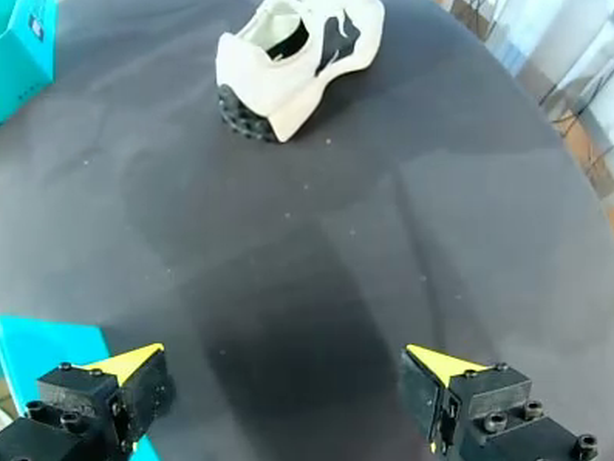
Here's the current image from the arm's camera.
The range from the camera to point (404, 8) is 426 mm.
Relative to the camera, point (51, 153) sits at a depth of 335 mm.
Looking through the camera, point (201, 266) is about 300 mm away.
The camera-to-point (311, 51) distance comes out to 283 mm.
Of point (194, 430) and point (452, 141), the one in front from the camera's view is point (194, 430).
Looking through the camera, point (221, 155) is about 336 mm away.
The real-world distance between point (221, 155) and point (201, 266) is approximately 121 mm.
